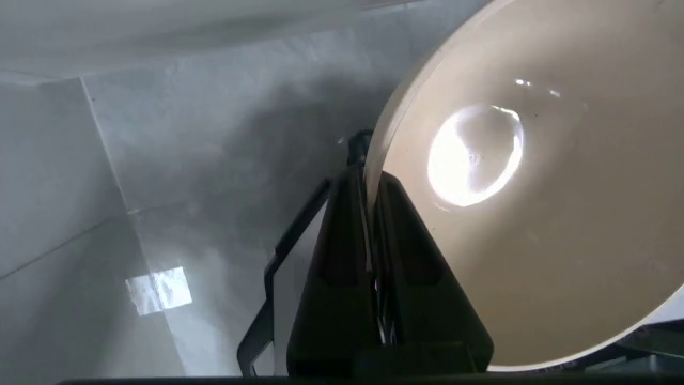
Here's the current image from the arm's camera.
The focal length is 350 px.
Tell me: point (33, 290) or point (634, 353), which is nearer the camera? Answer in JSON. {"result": "point (634, 353)"}
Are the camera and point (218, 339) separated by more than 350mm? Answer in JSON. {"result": true}
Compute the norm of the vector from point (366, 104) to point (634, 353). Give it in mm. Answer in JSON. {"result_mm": 498}
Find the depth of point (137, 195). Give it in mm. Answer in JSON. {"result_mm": 611}
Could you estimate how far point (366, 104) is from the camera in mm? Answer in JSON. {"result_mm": 628}
